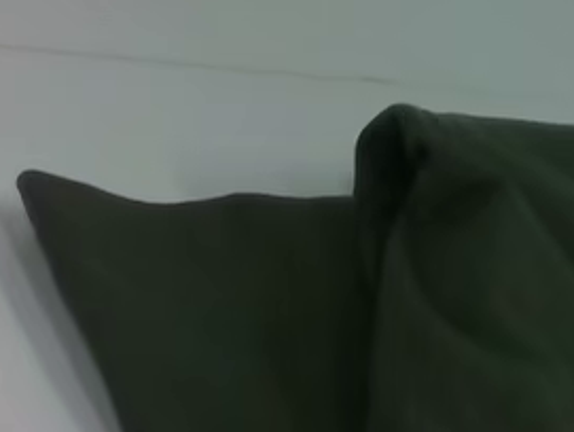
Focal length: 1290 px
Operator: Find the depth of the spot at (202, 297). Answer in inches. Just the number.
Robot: 12
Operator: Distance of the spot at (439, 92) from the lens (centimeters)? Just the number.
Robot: 46
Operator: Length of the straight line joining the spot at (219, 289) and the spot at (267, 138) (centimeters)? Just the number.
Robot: 9
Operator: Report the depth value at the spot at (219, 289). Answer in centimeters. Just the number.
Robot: 32
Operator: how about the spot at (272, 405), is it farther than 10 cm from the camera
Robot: Yep
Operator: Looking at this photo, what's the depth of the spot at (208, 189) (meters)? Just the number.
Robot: 0.36
